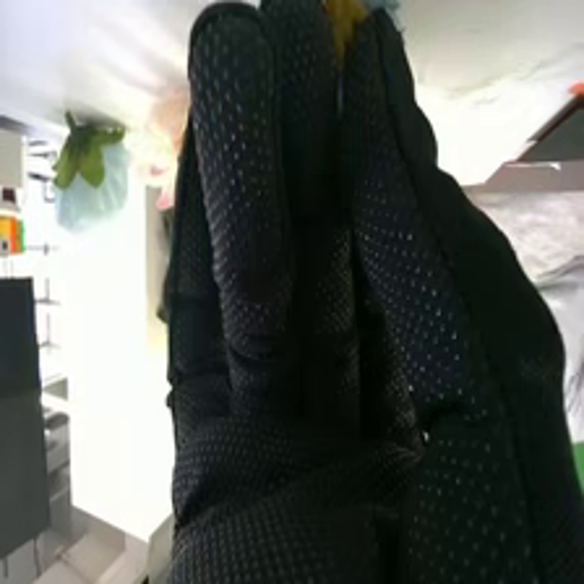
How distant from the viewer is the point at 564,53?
101mm

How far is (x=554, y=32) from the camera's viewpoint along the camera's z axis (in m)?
0.092

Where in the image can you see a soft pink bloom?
(165, 123)

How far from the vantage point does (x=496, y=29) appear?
9.5 centimetres
